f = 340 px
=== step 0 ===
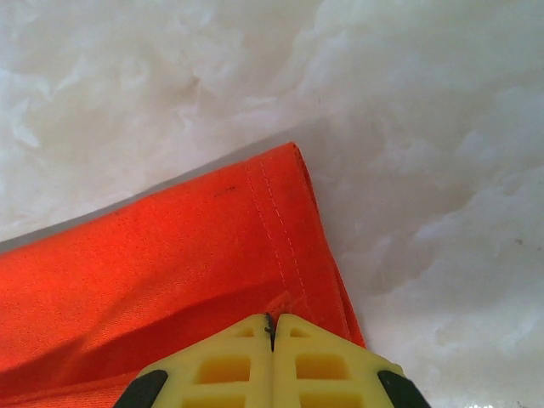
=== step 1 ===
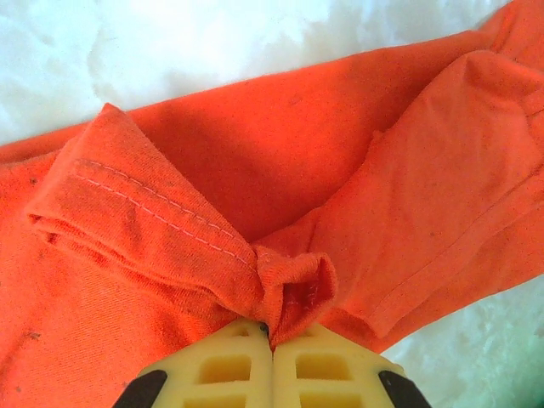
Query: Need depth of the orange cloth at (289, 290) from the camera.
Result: 3.2 inches
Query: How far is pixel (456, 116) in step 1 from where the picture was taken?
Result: 6.9 inches
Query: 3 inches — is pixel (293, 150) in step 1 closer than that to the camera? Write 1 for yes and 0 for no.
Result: 0
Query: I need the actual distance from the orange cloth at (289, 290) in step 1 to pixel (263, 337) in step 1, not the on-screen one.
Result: 0.5 inches
